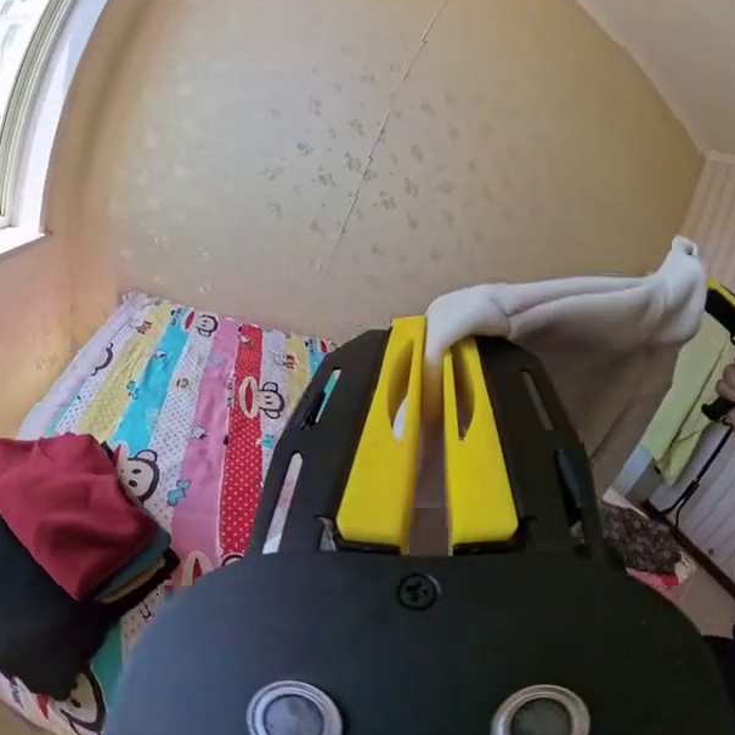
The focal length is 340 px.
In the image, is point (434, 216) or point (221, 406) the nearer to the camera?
point (221, 406)

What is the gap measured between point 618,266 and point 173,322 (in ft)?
10.04

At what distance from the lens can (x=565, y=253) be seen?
2.01 metres

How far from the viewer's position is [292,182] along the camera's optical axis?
1.48 m

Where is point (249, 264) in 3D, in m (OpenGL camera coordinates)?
(-0.604, 0.496, -1.640)

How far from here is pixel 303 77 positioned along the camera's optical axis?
1222 millimetres

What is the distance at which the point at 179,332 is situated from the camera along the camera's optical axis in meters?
1.47

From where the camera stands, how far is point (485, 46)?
1.24 m

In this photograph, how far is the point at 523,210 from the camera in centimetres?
179.4

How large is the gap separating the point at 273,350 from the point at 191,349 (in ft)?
1.30

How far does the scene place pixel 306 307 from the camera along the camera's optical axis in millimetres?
1823

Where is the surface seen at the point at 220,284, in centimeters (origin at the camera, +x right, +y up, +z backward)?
(-76.0, 39.5, -165.7)

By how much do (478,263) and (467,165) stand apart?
1.912 ft

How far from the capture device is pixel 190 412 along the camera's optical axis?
1.12 m

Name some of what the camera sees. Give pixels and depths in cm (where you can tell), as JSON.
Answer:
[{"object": "white long sleeve", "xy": [575, 311]}, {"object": "striped cartoon sheet", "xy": [198, 399], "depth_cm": 119.1}]

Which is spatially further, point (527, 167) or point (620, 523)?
point (527, 167)

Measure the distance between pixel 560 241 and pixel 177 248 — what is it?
7.558 feet
